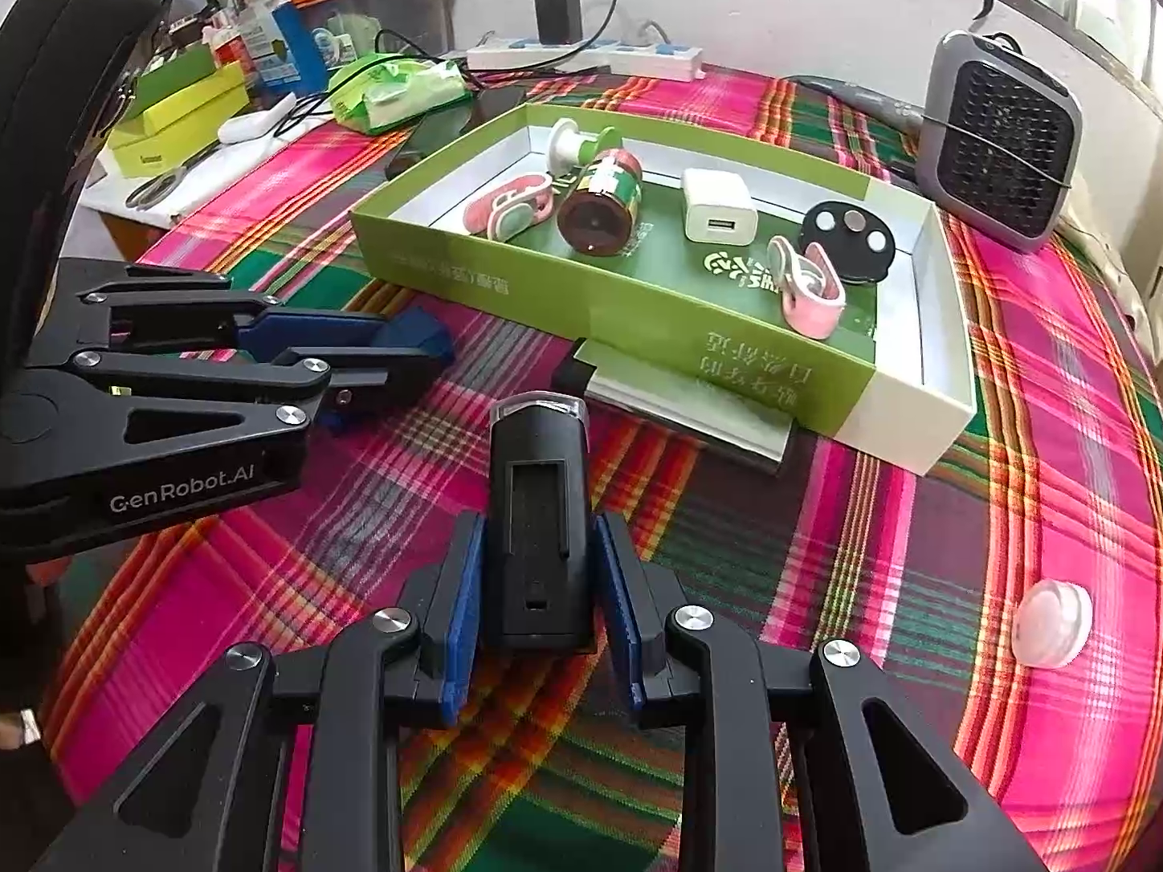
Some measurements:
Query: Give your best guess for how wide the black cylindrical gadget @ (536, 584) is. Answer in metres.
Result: I'd say 0.024 m.
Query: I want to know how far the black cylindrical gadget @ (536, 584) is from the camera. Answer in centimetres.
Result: Its depth is about 10.2 cm.
